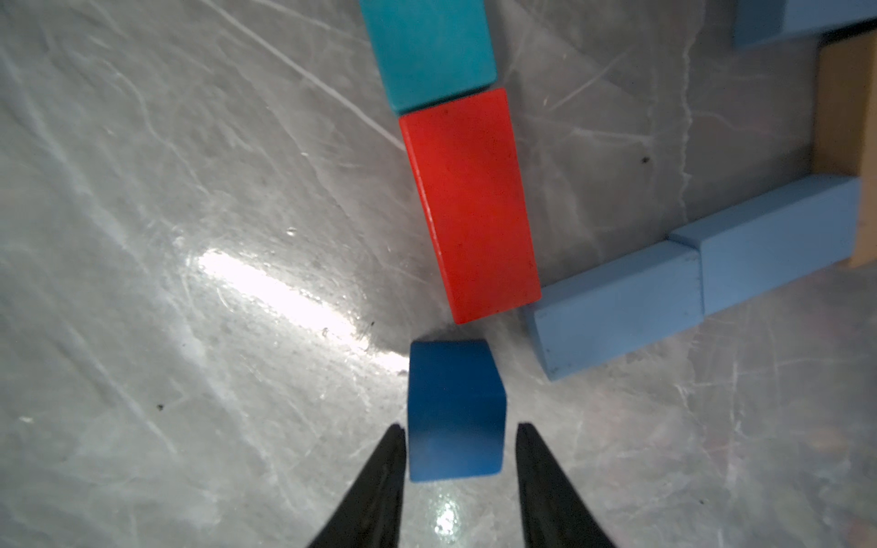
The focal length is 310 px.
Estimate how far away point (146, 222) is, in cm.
9.2
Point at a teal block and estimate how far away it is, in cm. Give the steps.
Pixel: (430, 47)
Edges: (376, 59), (488, 25)
Size in the image = √((488 - 376)² + (59 - 25)²) = 117 px
Real size ≈ 2.9 cm
Distance from the camera = focal length · real size / size in the image = 310 · 2.9 / 117 = 7.7 cm
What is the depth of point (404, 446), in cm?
9.5
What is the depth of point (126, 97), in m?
0.083
